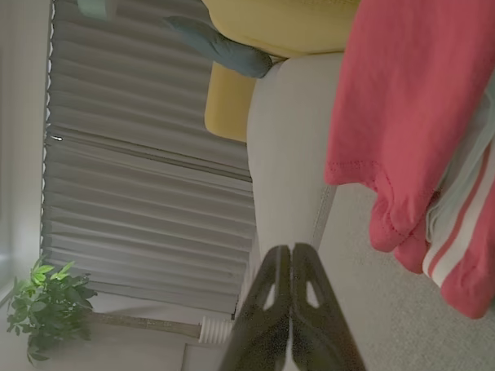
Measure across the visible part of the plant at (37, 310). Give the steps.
Real span ≈ 67.1 cm
Endpoints: (9, 324), (86, 288)
Span in pixels = √((86 − 9)² + (324 − 288)²) = 85 px
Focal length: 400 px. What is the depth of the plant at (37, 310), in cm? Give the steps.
Depth = focal length × real span / span in pixels = 400 × 67.1 / 85 = 315.8 cm
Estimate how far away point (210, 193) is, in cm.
396.9
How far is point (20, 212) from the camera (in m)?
3.816
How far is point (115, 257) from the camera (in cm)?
411.7
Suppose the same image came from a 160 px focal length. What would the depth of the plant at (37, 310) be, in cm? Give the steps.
Depth = focal length × real span / span in pixels = 160 × 67.1 / 85 = 126.3 cm
